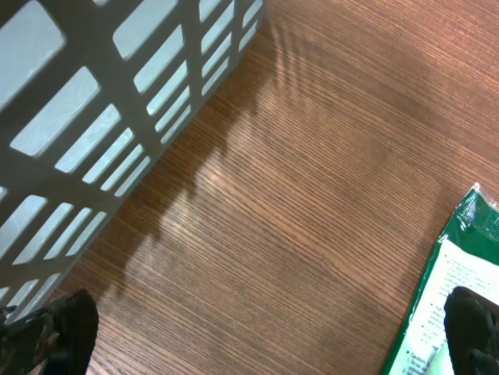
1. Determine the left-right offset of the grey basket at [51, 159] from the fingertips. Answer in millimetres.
64 left
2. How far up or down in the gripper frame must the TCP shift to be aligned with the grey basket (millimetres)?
36 up
